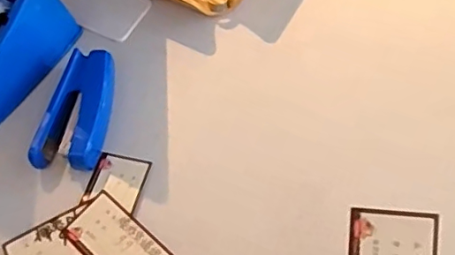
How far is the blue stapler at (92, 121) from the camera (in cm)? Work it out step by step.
Edges: (99, 50), (46, 167)
True size ≈ 11.9 cm
Apparent size = sqrt((99 - 46)^2 + (167 - 50)^2) = 128 px
Focal length ≈ 540 px
Distance from the camera = focal length * true size / apparent size = 540 * 11.9 / 128 = 50.2 cm
